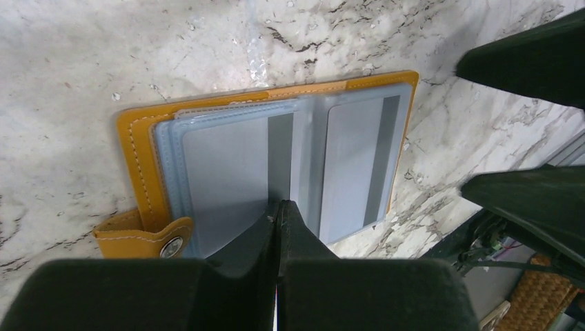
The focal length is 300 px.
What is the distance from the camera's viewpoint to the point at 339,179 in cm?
17.2

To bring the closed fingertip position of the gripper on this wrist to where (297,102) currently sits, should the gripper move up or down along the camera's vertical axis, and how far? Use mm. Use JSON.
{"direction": "up", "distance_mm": 49}

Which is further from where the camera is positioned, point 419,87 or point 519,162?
point 519,162

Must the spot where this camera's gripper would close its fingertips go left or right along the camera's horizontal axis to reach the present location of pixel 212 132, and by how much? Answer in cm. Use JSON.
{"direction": "left", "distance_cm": 2.6}

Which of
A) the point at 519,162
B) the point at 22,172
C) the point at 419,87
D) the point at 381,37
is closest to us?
the point at 22,172

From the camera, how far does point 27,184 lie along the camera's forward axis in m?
0.096

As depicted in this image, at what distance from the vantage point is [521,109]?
29.7 cm

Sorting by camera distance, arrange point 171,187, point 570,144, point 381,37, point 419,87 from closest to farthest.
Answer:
point 171,187 < point 381,37 < point 419,87 < point 570,144

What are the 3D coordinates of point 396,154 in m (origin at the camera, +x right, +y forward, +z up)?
(0.065, 0.193, 0.009)

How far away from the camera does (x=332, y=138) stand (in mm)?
157

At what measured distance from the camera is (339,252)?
0.719 ft

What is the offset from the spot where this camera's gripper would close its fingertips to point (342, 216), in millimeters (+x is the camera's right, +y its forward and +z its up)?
(37, 40, -11)

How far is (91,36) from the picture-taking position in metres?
0.089

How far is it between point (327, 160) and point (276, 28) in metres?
0.070

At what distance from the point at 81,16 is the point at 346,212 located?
157 millimetres

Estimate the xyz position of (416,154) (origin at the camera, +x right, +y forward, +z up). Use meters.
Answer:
(0.089, 0.221, 0.011)

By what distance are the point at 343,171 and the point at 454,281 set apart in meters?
0.140

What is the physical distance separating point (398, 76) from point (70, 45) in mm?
151

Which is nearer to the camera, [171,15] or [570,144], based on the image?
[171,15]

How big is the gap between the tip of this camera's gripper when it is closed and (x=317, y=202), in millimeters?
29

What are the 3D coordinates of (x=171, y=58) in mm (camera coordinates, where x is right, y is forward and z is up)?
(-43, 104, 38)

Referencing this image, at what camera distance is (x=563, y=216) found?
116mm

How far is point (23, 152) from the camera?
91 mm

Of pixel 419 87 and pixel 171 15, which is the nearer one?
pixel 171 15

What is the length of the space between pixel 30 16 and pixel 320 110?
107mm

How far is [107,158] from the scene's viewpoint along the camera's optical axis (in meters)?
0.106
